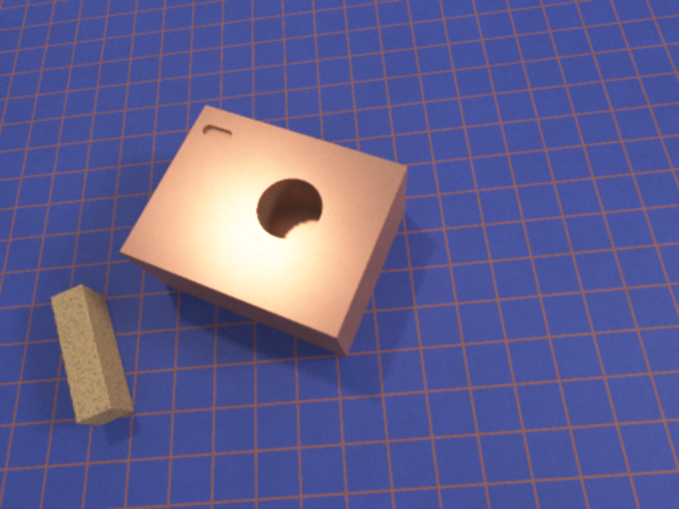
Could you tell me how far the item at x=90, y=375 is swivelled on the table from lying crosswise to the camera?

66°

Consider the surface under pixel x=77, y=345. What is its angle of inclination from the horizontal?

0°

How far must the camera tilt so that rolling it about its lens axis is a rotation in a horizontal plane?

21°

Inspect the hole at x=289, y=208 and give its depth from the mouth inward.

3 centimeters

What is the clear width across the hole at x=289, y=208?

4 centimeters

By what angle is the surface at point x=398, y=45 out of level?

0°

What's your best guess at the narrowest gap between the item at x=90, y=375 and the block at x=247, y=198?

4 centimeters

